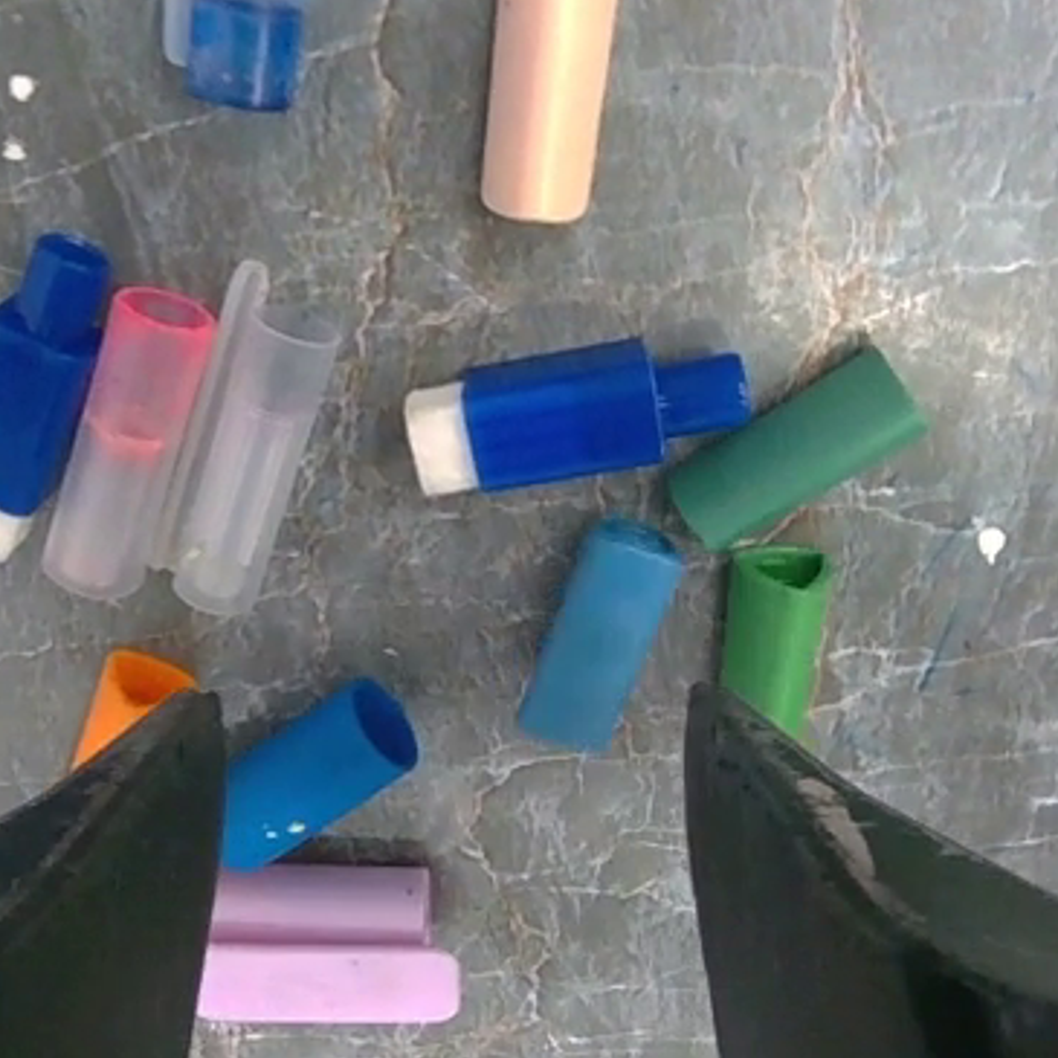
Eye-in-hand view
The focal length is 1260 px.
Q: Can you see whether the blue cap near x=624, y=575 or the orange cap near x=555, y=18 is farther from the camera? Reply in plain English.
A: Of the blue cap near x=624, y=575 and the orange cap near x=555, y=18, the one sitting further away is the blue cap.
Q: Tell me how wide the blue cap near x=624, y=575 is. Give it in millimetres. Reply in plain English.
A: Edge to edge, the blue cap near x=624, y=575 spans 13mm.
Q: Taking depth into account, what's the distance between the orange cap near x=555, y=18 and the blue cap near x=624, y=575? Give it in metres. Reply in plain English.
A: The real-world distance between the orange cap near x=555, y=18 and the blue cap near x=624, y=575 is approximately 0.07m.
